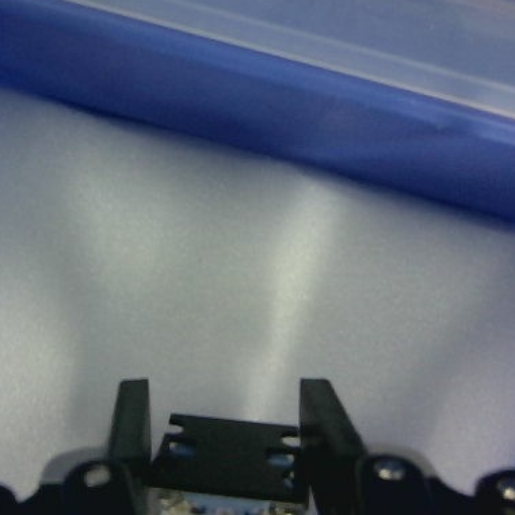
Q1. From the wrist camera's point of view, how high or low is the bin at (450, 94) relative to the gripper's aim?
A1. Up: 8.1 centimetres

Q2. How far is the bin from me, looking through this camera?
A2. About 12.6 centimetres

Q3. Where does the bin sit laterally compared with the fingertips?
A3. Right: 4.3 centimetres

